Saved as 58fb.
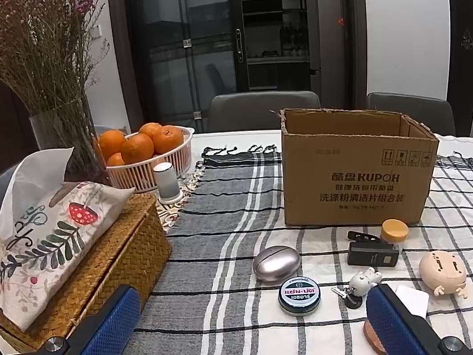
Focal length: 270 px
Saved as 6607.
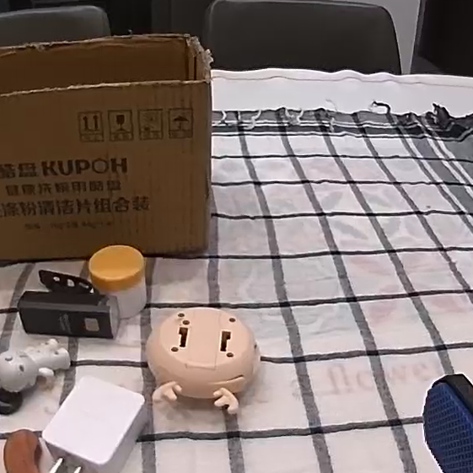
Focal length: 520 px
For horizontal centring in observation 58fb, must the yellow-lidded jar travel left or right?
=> left
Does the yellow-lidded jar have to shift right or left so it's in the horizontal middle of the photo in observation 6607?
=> right
